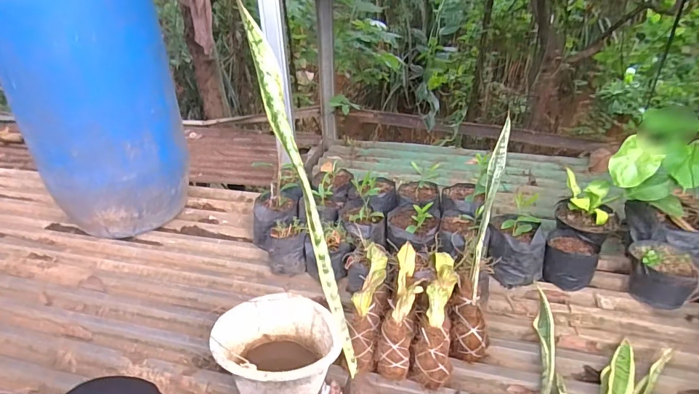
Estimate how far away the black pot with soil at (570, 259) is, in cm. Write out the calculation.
Edges: (568, 229), (568, 291)
Physical size ≈ 17.4 cm
Size in the image = 291 − 229 = 62 px
Focal length ≈ 420 px
Distance from the camera = focal length × physical size ÷ size in the image = 420 × 17.4 ÷ 62 = 117.9 cm
